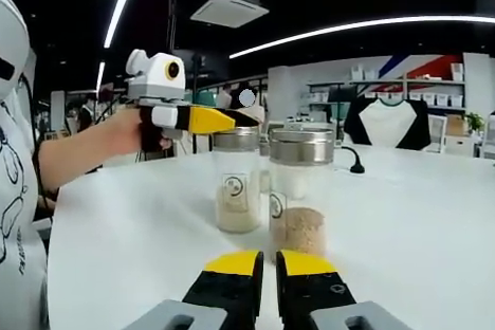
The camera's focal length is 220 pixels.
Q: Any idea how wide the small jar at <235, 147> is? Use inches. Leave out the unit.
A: 1.7
